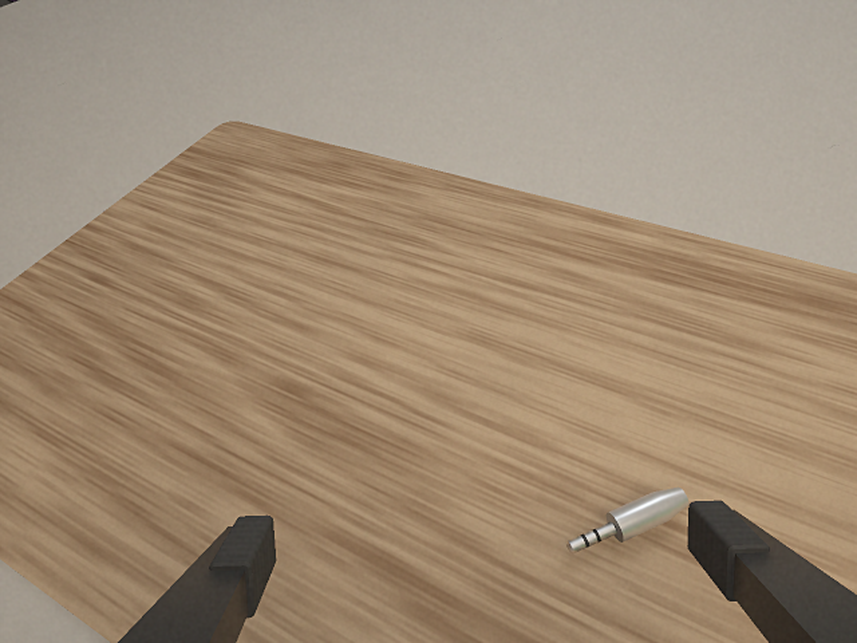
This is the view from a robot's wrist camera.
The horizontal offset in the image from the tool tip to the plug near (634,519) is 4 cm to the right.
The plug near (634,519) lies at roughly 18 cm from the camera.
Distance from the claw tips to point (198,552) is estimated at 10 cm.
